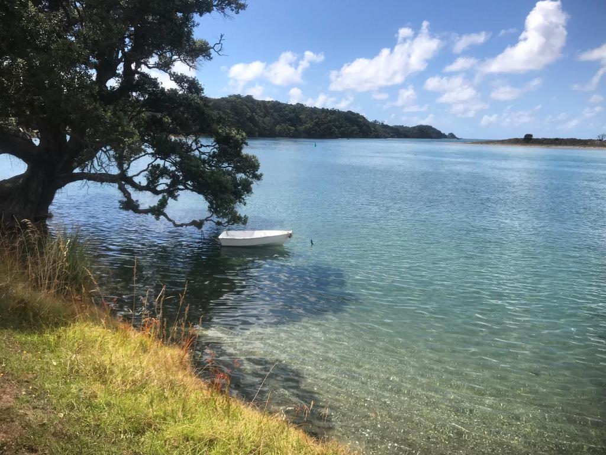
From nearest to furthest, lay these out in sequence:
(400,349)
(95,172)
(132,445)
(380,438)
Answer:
1. (132,445)
2. (380,438)
3. (400,349)
4. (95,172)

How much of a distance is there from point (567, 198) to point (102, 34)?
1980 inches

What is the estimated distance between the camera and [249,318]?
1577cm

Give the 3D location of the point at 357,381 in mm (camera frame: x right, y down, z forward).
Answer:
(1448, 4079, 11570)

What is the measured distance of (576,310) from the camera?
17625mm

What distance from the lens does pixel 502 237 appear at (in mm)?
30188

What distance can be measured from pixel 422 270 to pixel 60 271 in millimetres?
16138

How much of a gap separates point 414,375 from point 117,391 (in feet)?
26.3

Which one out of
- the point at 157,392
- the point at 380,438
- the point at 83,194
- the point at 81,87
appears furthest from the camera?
the point at 83,194

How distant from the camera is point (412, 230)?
3147 centimetres

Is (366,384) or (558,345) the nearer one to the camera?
(366,384)

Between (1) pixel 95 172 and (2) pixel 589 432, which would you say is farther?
(1) pixel 95 172

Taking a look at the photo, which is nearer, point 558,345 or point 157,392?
point 157,392

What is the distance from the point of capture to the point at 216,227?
103 ft

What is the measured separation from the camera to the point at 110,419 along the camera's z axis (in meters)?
6.37

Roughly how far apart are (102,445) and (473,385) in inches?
374

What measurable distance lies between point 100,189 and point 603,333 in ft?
141

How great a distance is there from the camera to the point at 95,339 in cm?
943

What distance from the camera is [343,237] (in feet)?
96.2

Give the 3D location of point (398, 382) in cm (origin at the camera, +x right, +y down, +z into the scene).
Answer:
(255, 414, 1169)

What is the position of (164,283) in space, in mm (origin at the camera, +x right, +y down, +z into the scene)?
(-6004, 2430, 19000)

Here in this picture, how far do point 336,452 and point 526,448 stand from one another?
4.55m

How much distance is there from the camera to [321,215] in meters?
36.7
